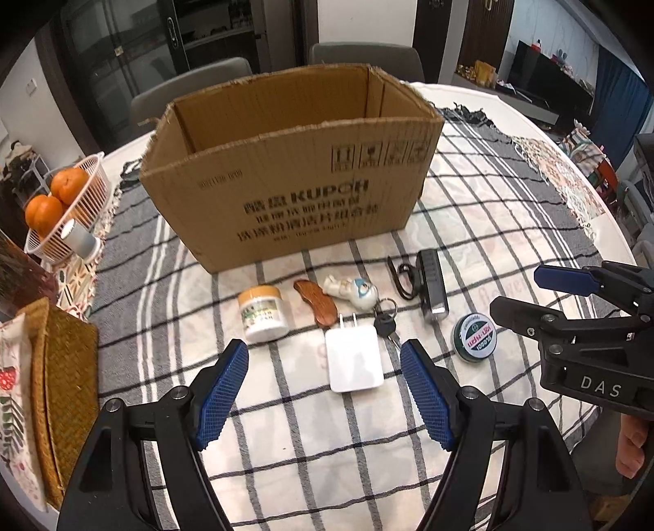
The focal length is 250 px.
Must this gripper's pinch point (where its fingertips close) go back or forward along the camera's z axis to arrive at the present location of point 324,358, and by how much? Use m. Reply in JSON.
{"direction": "forward", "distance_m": 0.088}

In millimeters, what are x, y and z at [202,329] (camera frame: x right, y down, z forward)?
(-124, 53, 231)

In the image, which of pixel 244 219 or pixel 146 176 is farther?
pixel 244 219

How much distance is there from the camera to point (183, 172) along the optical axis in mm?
137

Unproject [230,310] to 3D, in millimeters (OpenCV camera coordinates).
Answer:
(-94, 33, 240)

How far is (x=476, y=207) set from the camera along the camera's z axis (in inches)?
11.80

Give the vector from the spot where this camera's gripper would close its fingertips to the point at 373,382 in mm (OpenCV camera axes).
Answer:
(40, 49, 57)

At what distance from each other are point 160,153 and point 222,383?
0.634 ft

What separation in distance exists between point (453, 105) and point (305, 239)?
0.59m

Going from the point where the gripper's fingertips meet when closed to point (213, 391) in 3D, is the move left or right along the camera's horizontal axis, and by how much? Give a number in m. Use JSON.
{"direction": "left", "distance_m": 0.036}

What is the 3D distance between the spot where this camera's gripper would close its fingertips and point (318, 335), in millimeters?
100

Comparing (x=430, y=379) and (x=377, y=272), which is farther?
(x=377, y=272)

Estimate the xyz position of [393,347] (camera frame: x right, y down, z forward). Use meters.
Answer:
(0.064, 0.064, 0.221)

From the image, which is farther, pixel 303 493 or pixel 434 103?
pixel 434 103

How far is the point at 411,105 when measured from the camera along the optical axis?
0.18 m

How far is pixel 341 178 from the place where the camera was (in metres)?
0.18

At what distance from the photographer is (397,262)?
0.857 feet

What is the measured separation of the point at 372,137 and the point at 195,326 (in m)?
0.24

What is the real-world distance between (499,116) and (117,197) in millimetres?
965

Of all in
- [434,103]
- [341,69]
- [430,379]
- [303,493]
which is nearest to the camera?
[430,379]

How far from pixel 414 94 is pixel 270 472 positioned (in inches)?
14.12

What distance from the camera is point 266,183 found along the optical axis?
169mm

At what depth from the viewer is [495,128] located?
1.395 ft

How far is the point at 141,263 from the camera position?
0.885 feet

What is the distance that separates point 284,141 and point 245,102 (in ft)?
0.48

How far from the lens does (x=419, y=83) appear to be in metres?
0.54

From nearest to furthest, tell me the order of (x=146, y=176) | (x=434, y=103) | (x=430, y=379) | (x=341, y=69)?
1. (x=430, y=379)
2. (x=146, y=176)
3. (x=341, y=69)
4. (x=434, y=103)
